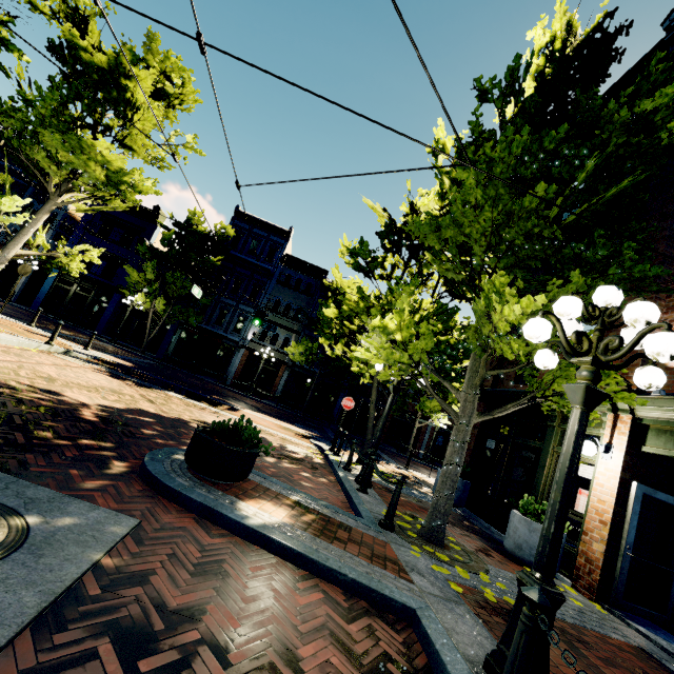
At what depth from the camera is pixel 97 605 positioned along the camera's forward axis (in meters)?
2.22

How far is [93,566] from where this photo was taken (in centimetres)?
253

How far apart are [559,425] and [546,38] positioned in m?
8.51

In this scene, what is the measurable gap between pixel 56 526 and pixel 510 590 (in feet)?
19.2

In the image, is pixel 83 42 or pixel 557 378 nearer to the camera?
pixel 557 378

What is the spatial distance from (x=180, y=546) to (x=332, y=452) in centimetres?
915

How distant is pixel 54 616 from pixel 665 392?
873 cm

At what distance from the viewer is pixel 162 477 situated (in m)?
4.22

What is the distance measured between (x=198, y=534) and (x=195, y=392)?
12591 millimetres

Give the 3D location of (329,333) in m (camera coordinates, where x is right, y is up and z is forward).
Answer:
(-0.29, 0.14, 12.37)

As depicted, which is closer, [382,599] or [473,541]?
[382,599]

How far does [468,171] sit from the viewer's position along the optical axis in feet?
17.5

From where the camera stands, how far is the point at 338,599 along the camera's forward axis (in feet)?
11.0

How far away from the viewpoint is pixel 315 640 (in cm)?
266

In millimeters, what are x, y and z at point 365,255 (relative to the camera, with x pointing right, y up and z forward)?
(1001, 2821, 11648)

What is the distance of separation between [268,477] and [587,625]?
520 centimetres

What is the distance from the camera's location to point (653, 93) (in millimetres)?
4684

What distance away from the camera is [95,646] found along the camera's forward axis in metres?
1.94

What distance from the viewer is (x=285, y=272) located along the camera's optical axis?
97.5ft

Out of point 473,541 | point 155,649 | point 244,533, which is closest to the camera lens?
point 155,649

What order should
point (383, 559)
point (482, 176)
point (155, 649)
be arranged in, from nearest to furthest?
point (155, 649) < point (383, 559) < point (482, 176)

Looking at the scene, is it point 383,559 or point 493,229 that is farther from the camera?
point 493,229

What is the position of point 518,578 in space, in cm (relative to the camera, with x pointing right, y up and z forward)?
(159, -212, 295)
